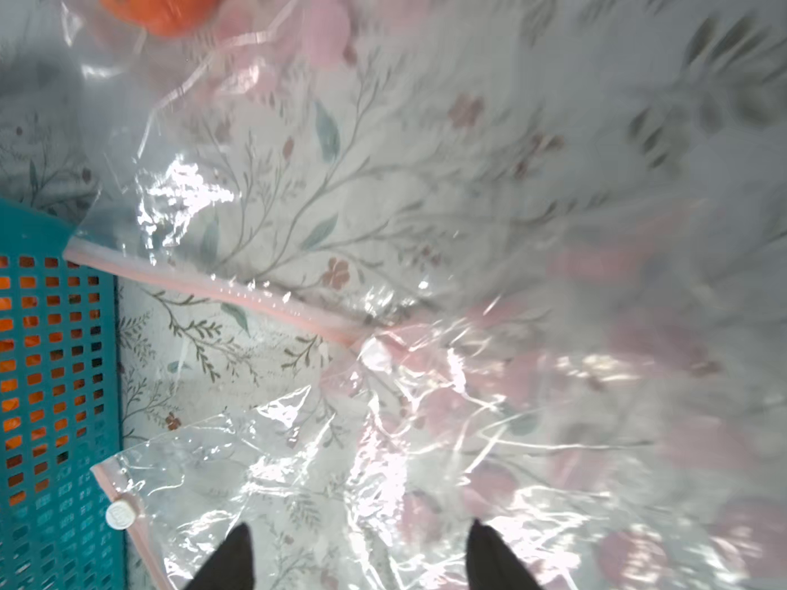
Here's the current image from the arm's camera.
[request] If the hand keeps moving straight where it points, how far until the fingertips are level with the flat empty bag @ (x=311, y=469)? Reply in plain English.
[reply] Approx. 101 mm.
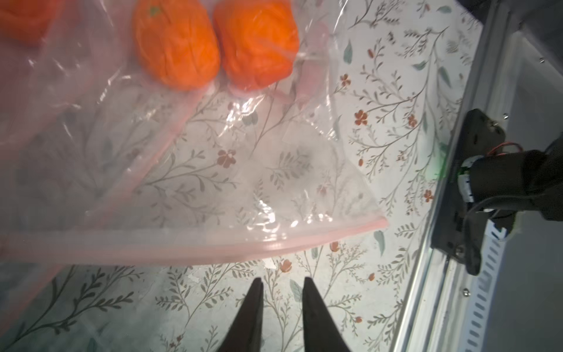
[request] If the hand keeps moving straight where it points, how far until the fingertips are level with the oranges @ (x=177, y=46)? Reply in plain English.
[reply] Approx. 97 mm.
